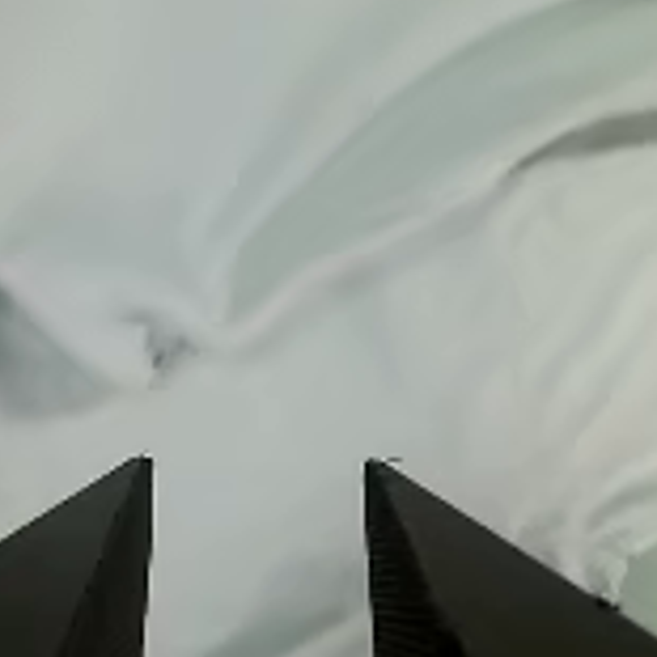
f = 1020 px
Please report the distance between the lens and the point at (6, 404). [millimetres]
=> 276 millimetres
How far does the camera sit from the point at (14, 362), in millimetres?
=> 272 millimetres
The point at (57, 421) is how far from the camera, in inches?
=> 11.3 inches
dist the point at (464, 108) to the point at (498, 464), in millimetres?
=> 143 millimetres
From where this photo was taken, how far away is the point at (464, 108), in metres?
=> 0.308 metres
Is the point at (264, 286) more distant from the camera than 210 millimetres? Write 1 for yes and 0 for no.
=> 1
